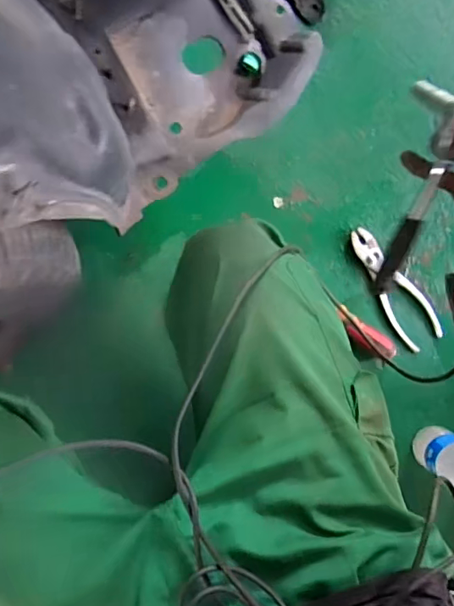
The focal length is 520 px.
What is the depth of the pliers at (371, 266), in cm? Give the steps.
Edges: (349, 234), (420, 349)
Physical size parallel to the image plane ≈ 19.4 cm
Size in the image = √((420 − 349)² + (349 − 234)²) = 135 px
Distance = focal length × physical size / size in the image = 520 × 19.4 / 135 = 74.7 cm
